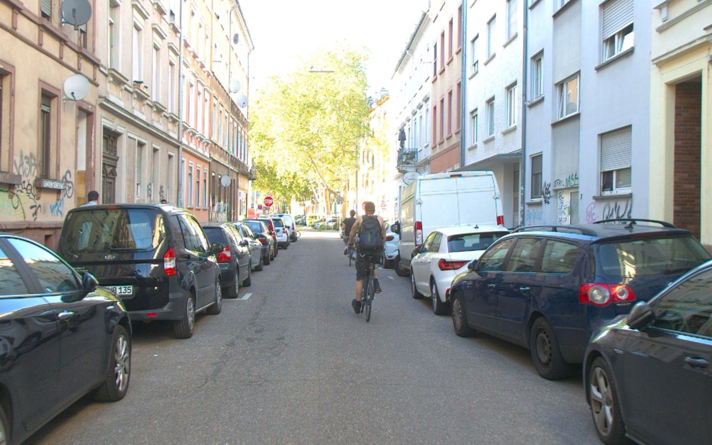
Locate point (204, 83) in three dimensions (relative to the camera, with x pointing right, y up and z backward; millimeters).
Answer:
(-7449, 6518, -35866)

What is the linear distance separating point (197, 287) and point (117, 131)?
12532mm

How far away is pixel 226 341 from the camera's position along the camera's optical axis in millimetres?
9178

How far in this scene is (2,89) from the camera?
13714 mm

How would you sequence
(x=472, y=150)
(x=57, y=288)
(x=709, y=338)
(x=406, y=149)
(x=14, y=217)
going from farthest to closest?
(x=406, y=149)
(x=472, y=150)
(x=14, y=217)
(x=57, y=288)
(x=709, y=338)

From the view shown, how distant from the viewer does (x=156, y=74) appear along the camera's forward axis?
26.6 meters

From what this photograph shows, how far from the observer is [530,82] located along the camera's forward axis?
838 inches

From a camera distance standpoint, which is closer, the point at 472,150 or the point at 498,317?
the point at 498,317

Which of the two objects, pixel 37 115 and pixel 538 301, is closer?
pixel 538 301

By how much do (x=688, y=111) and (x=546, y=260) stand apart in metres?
6.61

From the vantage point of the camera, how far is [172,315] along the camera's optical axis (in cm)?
900

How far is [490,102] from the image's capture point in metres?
26.8

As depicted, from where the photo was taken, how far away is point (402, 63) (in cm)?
5199

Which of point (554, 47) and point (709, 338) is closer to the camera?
point (709, 338)

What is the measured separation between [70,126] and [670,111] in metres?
12.8

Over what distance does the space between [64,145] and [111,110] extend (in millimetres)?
3801

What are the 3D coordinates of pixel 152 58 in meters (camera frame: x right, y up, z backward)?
(-7.05, 5.42, -25.27)

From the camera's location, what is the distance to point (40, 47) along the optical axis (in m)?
15.1

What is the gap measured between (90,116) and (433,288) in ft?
35.5

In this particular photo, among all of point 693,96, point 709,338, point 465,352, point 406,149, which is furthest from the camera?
point 406,149

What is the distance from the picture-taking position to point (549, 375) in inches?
299

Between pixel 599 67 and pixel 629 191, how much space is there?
286 cm

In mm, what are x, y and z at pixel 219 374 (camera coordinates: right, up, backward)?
(-1361, -1439, -7303)
